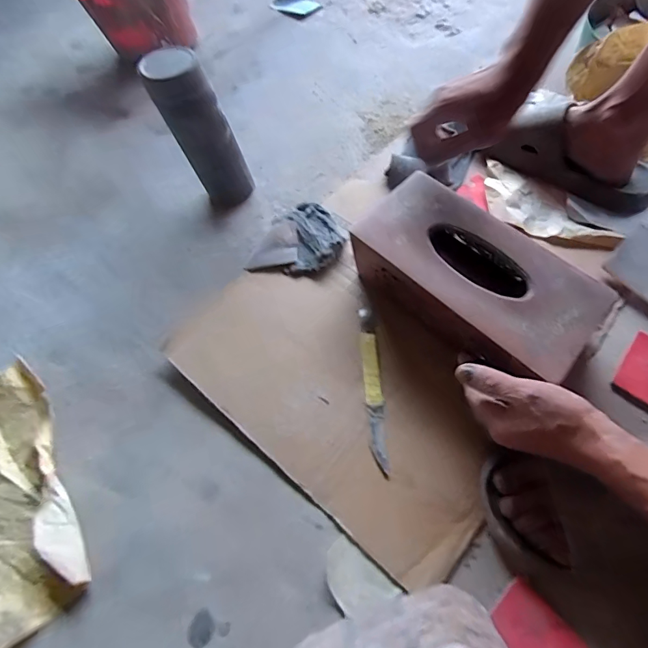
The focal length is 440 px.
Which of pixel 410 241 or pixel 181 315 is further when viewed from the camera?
pixel 181 315

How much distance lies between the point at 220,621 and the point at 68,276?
45.0 centimetres

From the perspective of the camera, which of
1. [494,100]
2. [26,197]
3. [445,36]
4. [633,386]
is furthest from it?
[445,36]

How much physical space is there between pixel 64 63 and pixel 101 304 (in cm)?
62.8

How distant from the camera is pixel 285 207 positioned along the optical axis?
2.101 feet

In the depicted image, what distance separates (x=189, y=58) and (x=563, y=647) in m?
0.669

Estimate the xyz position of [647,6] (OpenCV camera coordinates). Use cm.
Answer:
(56.9, -56.2, 60.7)

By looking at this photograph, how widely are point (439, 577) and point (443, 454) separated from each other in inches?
3.96

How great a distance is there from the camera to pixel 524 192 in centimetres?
55.1

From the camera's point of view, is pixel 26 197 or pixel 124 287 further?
pixel 26 197

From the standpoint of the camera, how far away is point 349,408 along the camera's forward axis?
48.3 centimetres

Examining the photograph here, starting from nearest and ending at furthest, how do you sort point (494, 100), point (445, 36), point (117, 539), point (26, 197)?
point (494, 100), point (117, 539), point (26, 197), point (445, 36)

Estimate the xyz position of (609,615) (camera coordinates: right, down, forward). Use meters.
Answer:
(0.233, 0.231, 0.356)

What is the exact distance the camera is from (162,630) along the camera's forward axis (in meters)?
0.451

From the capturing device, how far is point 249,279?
0.573 meters

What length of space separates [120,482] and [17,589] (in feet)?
0.349

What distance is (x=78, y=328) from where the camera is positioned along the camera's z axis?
599mm

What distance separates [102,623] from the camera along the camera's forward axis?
1.513ft

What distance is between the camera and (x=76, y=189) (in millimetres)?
694

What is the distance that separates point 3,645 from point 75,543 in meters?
0.079

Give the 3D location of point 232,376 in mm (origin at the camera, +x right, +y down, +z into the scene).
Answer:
(-92, 50, 512)

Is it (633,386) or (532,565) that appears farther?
(633,386)

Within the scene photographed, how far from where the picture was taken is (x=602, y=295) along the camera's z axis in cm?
39.1
